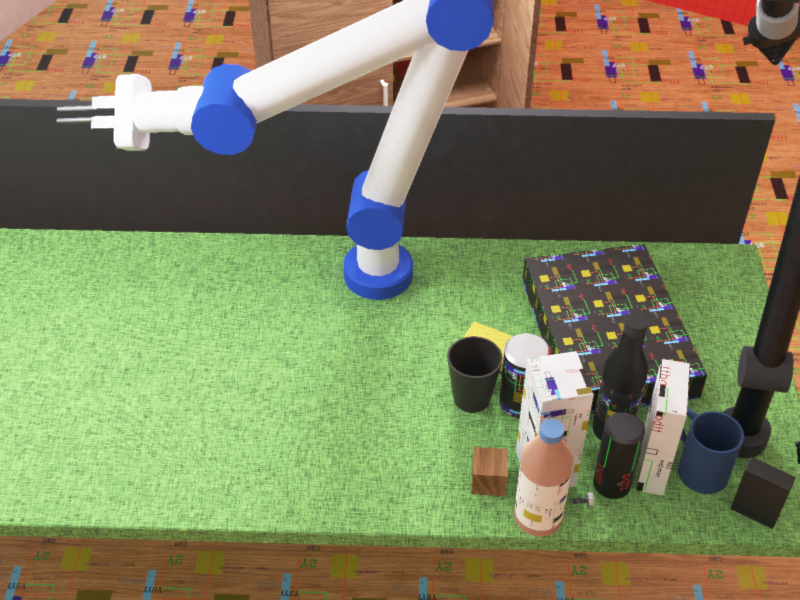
Taking 2.8 m as the threshold, is the block @ (489, 471) beyond it from the camera? Reply YES or NO.
NO

Quick one: depth of the bottle @ (543, 481)? Use m.
1.42 m

Estimate how far from the lens the spot at (345, 53) is. Use m.
1.49 m

Guess how far the can @ (618, 455) is from the lens. Use m.
1.48 m

At what distance from the camera does the spot at (375, 278) appear? Use m.
1.81 m

Estimate the depth separation of the spot at (74, 86) relative to the spot at (222, 97). Use m.
2.04 m

Say whether the spot at (619, 335) is located less than 1 m from the camera that shot this. Reply YES or NO.
NO

